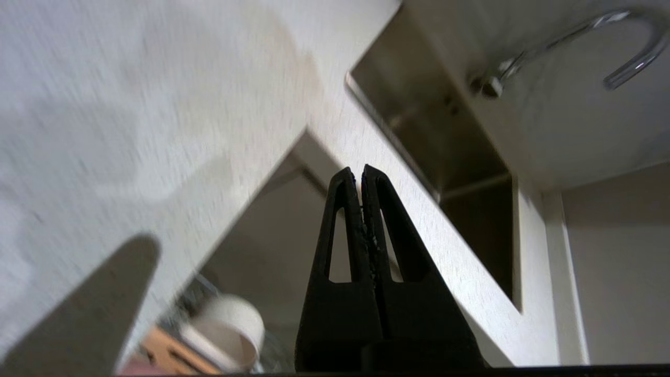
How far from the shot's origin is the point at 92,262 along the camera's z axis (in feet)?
0.65

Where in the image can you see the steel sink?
(445,147)

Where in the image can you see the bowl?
[230, 330]

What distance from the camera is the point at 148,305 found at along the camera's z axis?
207mm

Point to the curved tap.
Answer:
[658,41]
